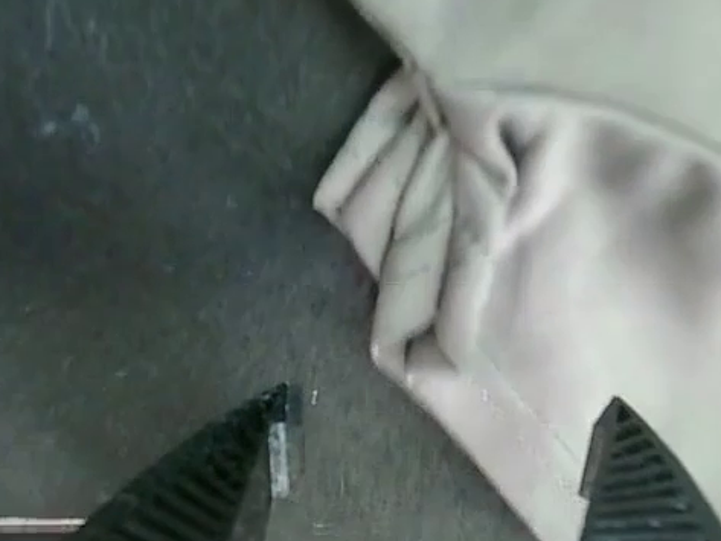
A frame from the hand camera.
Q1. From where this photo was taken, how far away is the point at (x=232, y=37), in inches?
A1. 5 in.

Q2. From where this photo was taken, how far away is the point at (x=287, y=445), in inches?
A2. 5 in.

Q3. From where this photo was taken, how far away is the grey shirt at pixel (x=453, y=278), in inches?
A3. 6 in.

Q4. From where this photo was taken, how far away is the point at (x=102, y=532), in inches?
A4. 3 in.

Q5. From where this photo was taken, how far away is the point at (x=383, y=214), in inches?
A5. 5 in.

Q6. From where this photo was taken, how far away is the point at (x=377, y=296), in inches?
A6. 6 in.

